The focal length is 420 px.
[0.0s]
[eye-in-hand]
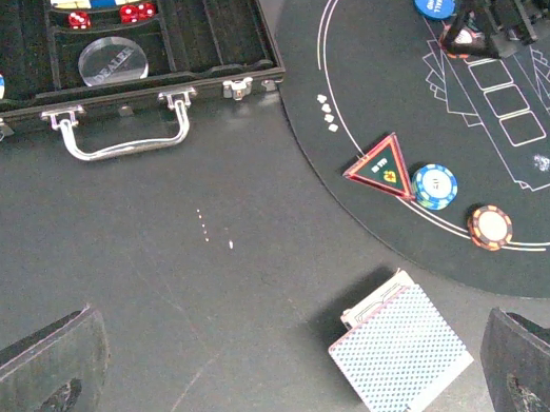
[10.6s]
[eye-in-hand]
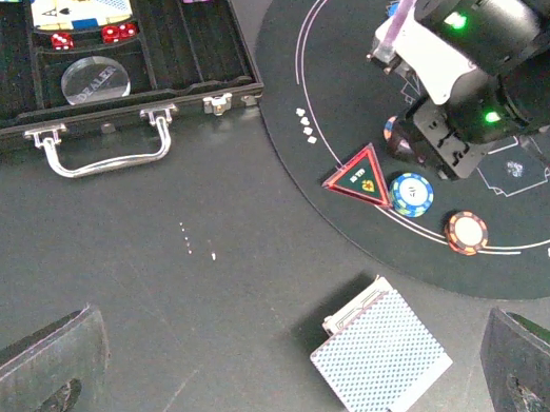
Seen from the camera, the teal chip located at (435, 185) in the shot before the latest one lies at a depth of 0.384 metres.
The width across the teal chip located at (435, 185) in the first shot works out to 0.042 metres.
